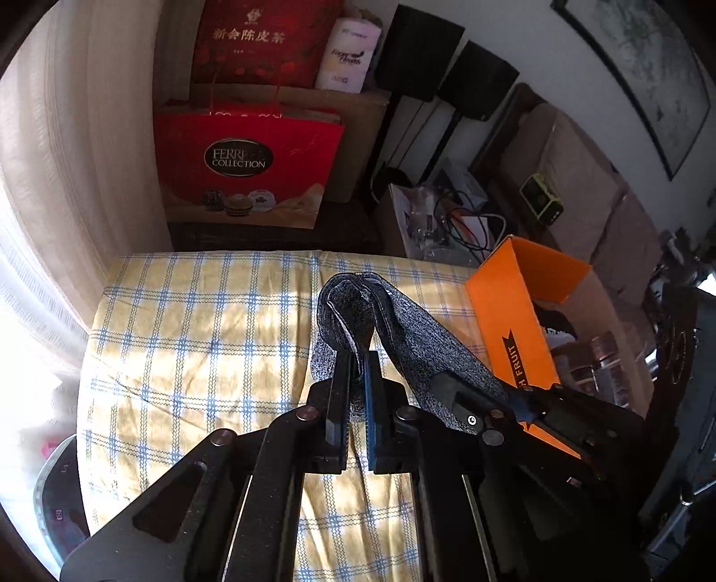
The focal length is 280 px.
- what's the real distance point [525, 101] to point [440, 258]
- It comes to 768 millimetres.
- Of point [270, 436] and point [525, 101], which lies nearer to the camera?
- It's point [270, 436].
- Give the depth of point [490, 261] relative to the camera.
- Estimated at 288 millimetres.
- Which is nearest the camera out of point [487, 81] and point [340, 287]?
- Point [340, 287] is closer to the camera.
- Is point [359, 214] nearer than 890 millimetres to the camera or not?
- yes
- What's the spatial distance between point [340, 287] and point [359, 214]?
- The distance is about 500 millimetres.
